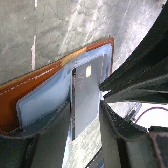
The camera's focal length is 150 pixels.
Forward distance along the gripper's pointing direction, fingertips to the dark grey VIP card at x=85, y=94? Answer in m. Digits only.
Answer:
0.013
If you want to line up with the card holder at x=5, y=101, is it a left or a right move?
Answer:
left
